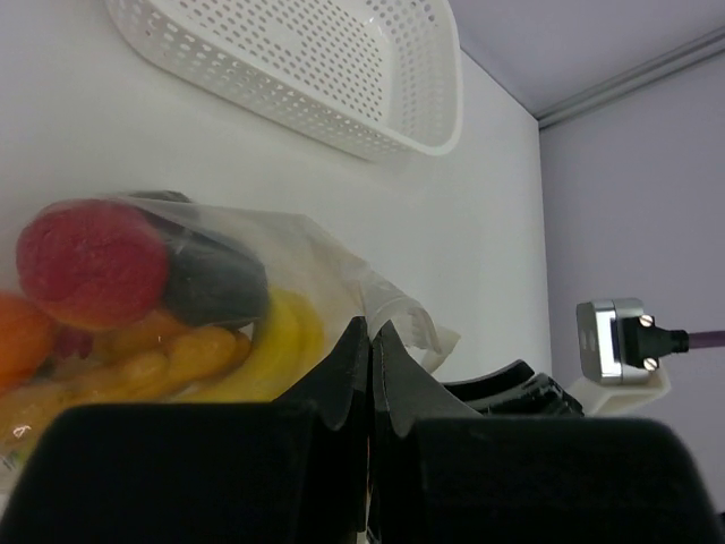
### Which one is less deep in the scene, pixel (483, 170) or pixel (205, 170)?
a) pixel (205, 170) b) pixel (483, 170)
a

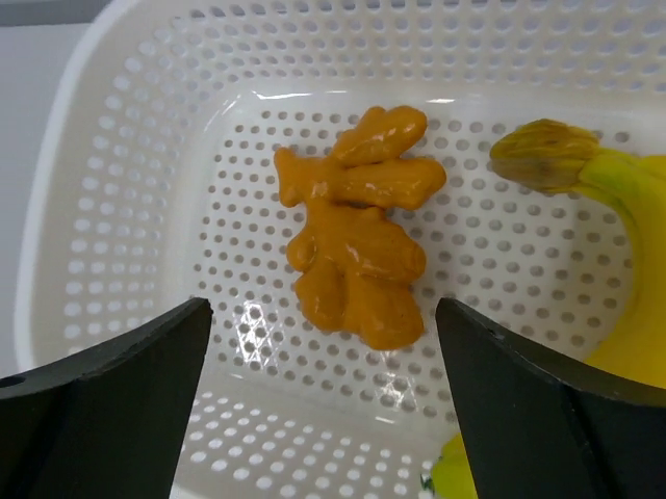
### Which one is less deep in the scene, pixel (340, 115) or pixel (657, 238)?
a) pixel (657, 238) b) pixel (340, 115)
a

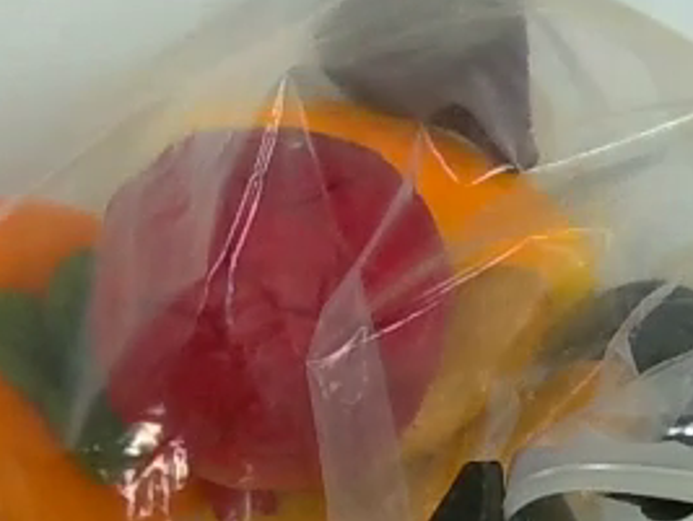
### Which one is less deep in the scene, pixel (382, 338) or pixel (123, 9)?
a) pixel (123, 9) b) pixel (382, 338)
b

